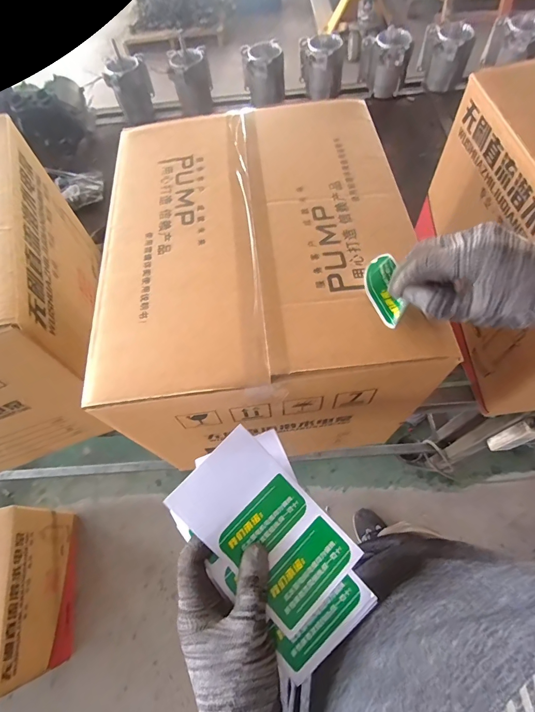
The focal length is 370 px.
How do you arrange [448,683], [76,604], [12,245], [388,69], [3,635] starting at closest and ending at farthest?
1. [448,683]
2. [12,245]
3. [3,635]
4. [388,69]
5. [76,604]

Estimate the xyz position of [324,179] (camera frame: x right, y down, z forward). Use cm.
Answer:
(7.4, -22.7, 47.1)

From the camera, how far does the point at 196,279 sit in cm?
41.0

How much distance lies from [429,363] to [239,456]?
20.5 cm

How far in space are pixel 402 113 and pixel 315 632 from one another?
4.304 ft

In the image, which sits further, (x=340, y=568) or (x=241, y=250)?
(x=241, y=250)

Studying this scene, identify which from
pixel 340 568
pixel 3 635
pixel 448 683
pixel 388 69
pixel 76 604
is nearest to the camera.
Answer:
pixel 448 683

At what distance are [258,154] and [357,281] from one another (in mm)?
242

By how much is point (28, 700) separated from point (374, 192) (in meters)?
1.656

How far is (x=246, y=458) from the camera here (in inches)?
13.41

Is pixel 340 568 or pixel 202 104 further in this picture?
pixel 202 104

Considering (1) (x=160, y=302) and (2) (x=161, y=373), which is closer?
(2) (x=161, y=373)

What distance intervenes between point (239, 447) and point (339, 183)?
1.156 feet

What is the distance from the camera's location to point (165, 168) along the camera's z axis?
19.48 inches

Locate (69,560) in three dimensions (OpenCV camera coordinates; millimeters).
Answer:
(-666, 687, 1227)

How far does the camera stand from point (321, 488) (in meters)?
1.394

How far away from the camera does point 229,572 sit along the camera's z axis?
32.5cm

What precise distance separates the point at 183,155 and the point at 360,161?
240mm

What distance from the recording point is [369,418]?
1.663 ft

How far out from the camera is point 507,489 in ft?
4.243

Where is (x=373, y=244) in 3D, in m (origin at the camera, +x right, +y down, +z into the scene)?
(0.122, -0.129, 0.421)

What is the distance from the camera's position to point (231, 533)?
33.1 cm

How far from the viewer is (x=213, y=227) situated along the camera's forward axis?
0.440 m
